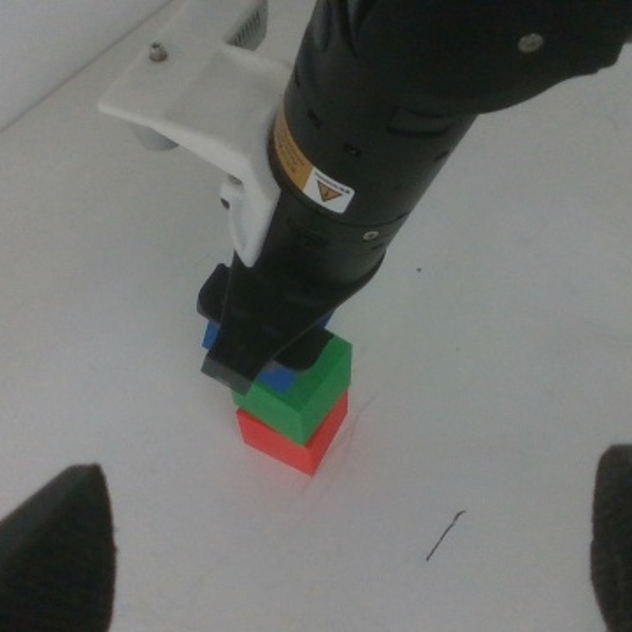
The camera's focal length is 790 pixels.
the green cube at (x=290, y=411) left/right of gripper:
left
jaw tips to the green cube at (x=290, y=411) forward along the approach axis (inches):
10.9
